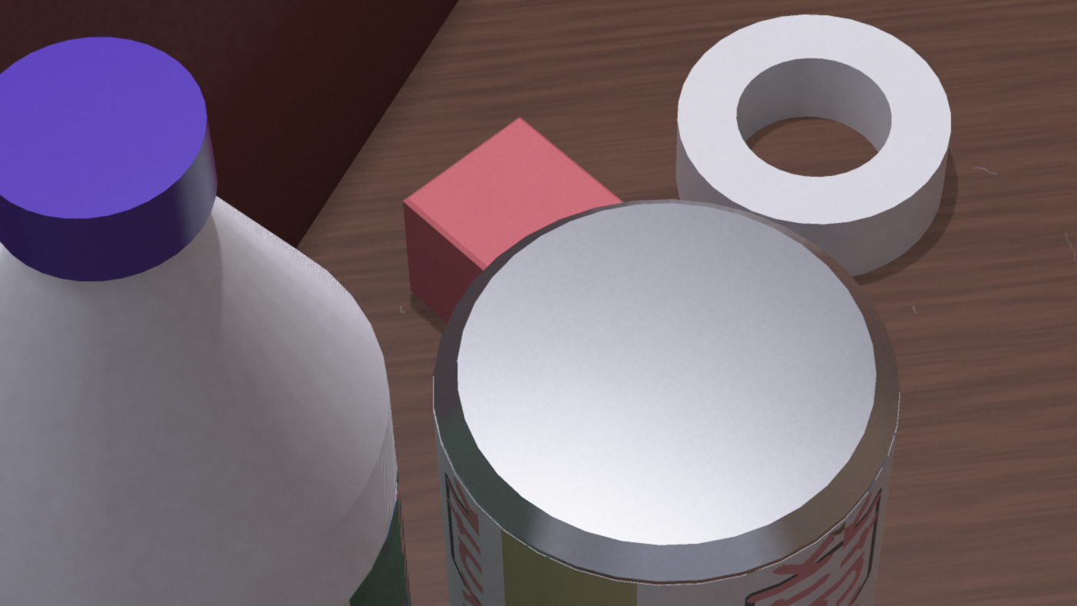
Q: The point at <22, 535> is less than 180 mm from camera, true?
A: no
Q: What's the depth to the point at <437, 499>? Give it in mm. Number only.
A: 601
Q: What depth would a depth sensor at the camera report for the point at <395, 171>? Give it in mm. Number only.
A: 650
Q: What's the distance between the point at <437, 499> and the point at <22, 535>? Give it in mm. Number only.
A: 190
